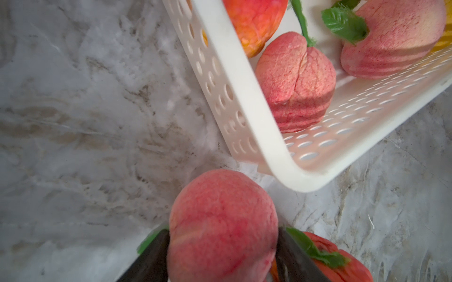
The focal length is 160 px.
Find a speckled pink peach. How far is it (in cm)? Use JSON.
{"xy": [223, 219], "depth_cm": 6.7}
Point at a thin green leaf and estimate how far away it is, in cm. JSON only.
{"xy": [346, 25], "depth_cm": 15.4}
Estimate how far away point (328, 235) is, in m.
0.167
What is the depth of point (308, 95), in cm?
10.1
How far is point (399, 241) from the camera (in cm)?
19.9
